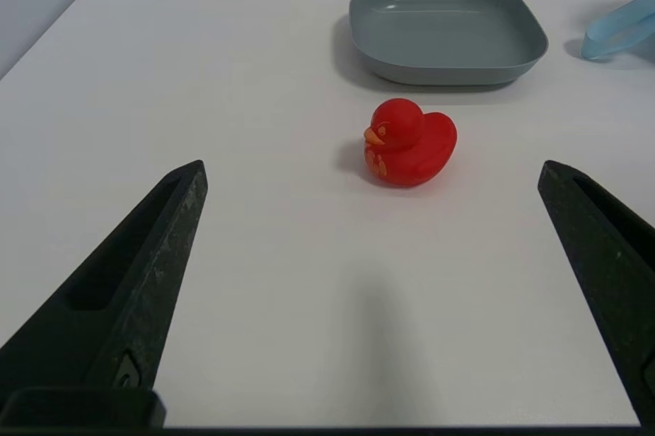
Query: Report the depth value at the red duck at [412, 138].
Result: about 0.232 m
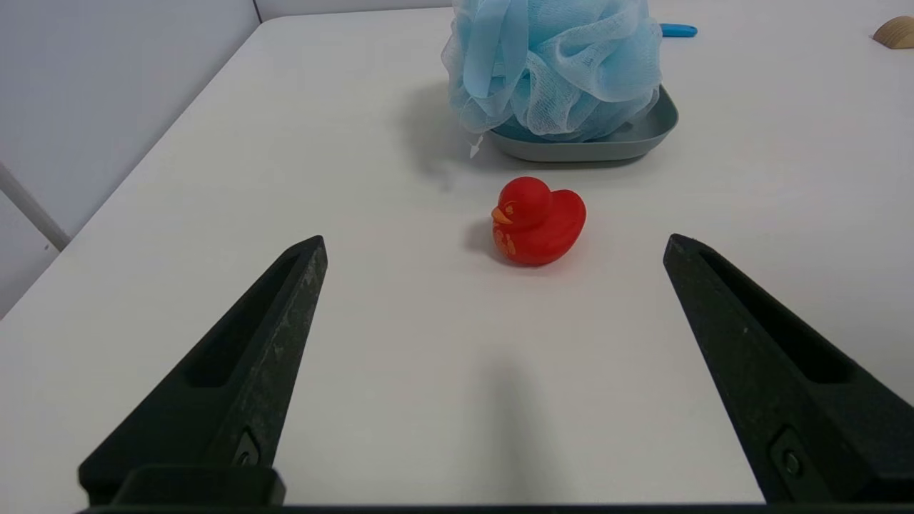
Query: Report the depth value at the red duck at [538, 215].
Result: about 0.231 m
